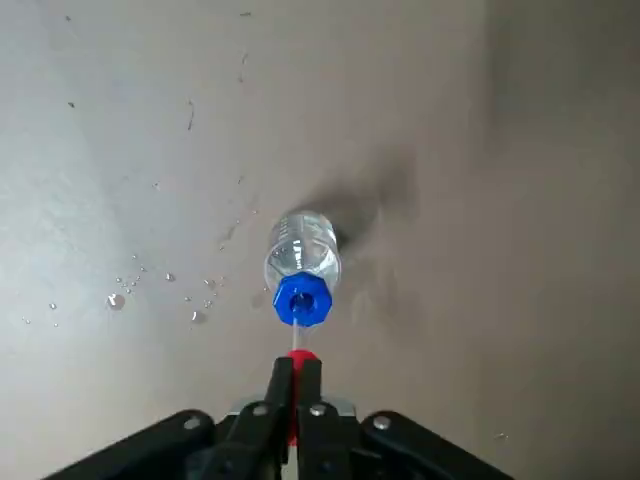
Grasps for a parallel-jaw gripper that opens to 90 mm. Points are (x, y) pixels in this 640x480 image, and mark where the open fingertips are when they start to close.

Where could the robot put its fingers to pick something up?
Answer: [[257, 283], [349, 275]]

